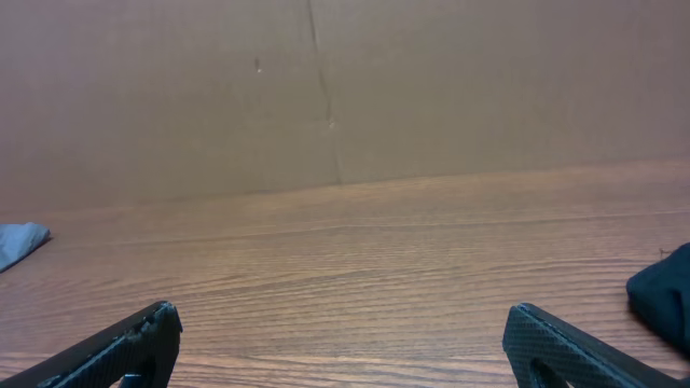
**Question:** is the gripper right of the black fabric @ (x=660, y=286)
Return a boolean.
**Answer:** False

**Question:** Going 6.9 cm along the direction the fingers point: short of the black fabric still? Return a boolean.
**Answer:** True

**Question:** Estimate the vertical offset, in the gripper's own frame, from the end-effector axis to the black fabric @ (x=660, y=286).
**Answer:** Down 11.7 cm

